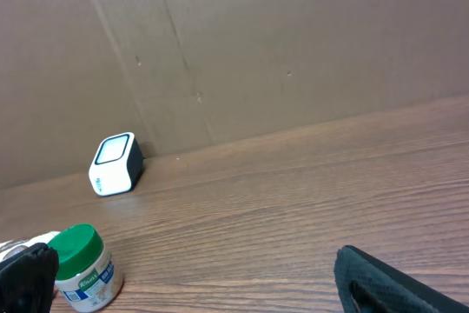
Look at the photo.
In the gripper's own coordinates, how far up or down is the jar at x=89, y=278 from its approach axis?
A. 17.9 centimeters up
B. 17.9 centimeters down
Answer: B
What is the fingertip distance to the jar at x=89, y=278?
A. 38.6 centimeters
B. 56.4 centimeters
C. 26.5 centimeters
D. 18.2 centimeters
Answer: C
